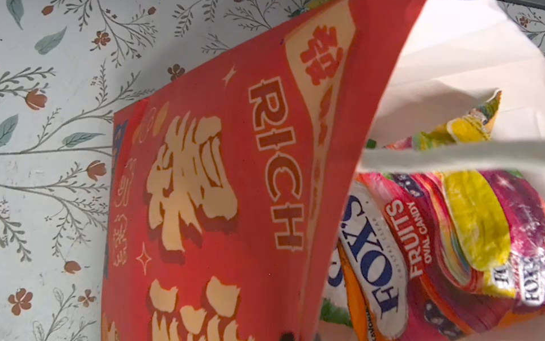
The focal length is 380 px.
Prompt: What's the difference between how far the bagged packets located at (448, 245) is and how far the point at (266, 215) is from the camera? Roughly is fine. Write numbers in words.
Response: Nine centimetres.

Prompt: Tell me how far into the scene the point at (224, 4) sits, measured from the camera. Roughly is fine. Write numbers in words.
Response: Thirty-nine centimetres.

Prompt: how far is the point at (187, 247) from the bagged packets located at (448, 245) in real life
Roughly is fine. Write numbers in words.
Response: Thirteen centimetres.

